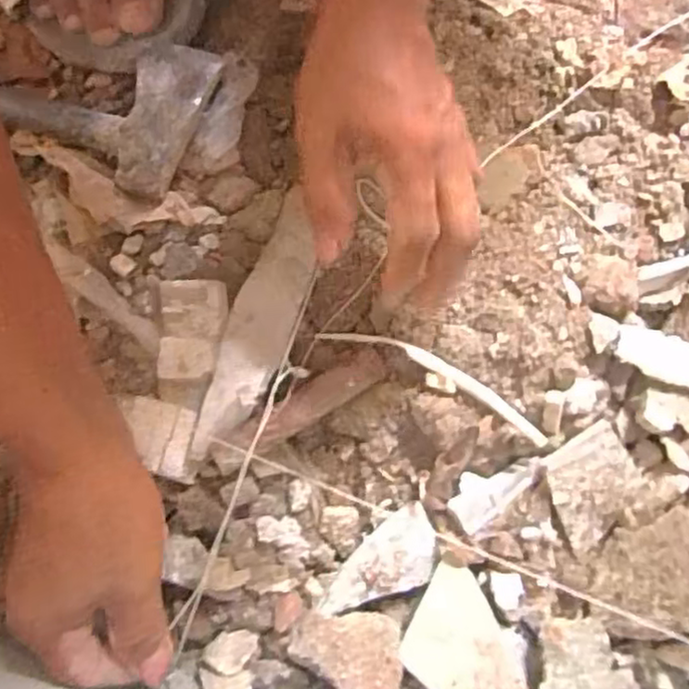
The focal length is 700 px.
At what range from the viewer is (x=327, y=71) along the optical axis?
0.979 feet

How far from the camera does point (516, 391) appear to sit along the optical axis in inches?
15.29

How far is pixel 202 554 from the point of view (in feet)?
1.257

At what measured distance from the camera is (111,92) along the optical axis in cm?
42.2

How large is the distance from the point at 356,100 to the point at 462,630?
273 millimetres

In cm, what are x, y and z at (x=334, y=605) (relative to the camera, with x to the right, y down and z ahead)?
(-0.6, 13.3, 38.1)

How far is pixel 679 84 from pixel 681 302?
135 millimetres

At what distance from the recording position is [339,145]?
0.989 feet

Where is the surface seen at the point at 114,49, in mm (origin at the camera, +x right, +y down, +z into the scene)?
(-142, -182, 409)

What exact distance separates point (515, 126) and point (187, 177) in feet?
0.673

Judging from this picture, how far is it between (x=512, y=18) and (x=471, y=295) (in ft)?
0.611

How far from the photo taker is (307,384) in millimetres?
378

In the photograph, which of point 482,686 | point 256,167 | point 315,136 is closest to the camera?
point 315,136

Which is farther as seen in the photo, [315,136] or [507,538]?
[507,538]

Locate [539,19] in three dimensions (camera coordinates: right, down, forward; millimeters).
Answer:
(124, -208, 431)

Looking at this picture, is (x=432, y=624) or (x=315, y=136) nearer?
(x=315, y=136)

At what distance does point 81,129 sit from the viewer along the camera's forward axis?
385 millimetres

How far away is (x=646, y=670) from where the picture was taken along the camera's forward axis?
396mm

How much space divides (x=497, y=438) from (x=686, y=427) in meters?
0.106

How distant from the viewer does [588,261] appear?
1.336 feet

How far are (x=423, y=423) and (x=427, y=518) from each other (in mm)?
52

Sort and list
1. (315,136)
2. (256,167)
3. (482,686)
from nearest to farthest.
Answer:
(315,136) → (482,686) → (256,167)
